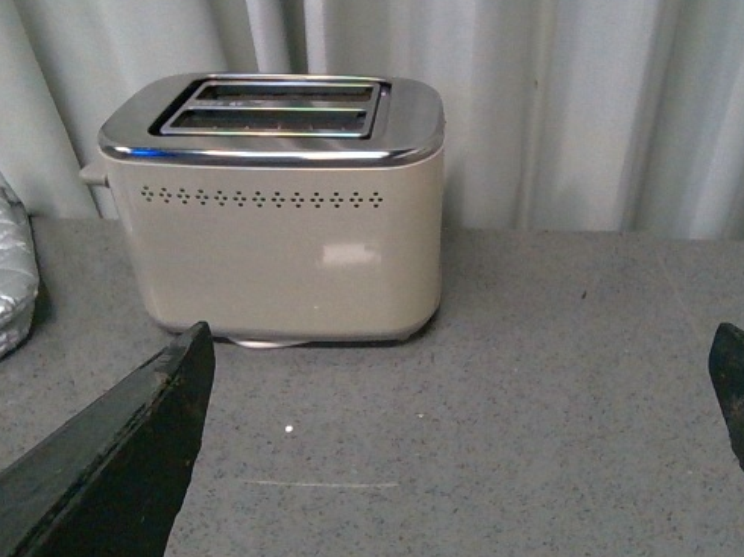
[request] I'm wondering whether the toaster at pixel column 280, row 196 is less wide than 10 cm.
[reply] no
